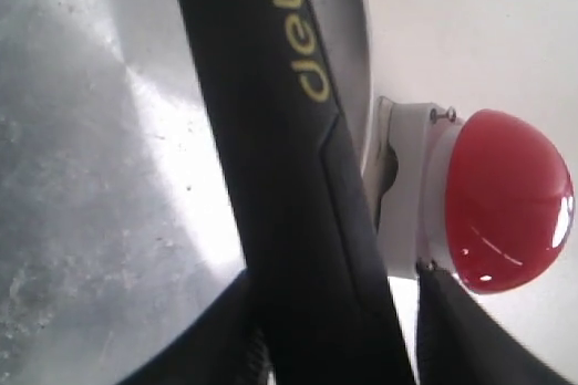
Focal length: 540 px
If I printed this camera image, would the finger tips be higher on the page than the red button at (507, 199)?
No
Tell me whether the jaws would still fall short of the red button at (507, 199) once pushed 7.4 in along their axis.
No
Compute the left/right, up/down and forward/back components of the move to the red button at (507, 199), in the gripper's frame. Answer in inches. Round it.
Right 3 in, then down 1 in, then forward 4 in
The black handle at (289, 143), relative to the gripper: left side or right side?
Left
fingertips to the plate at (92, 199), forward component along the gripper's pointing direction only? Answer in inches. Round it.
About 1 in
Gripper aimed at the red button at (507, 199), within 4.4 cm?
No
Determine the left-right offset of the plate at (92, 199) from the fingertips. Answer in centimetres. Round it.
Left 7 cm
